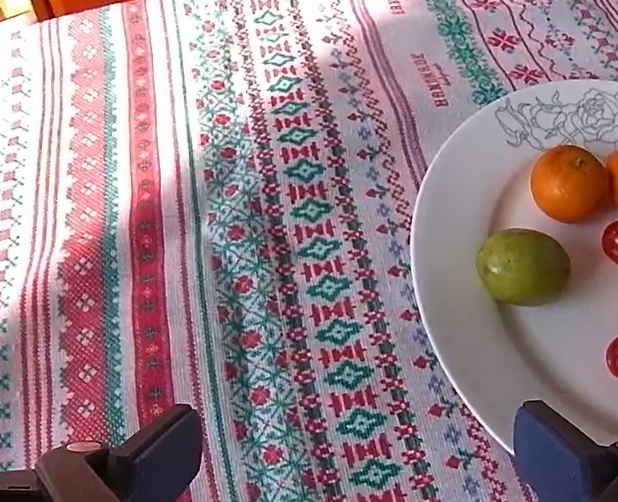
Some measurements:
> From where the camera stands, is the point at column 34, row 410 or the point at column 173, row 227 closer?
the point at column 34, row 410
> Tell me which of the point at column 126, row 80 and the point at column 449, row 351 is more distant from the lens.
the point at column 126, row 80
> How far off is the point at column 473, row 398 from whoever took this picture?
19.6 cm
> Which is closer to the camera if you compare the point at column 16, row 448 and the point at column 450, row 81?
the point at column 16, row 448
> If I drew a straight line from the point at column 450, row 81 to the point at column 173, row 227, how long would it be?
14.4 cm
> dist the point at column 126, row 80 to the point at column 449, row 351?
20.5 cm
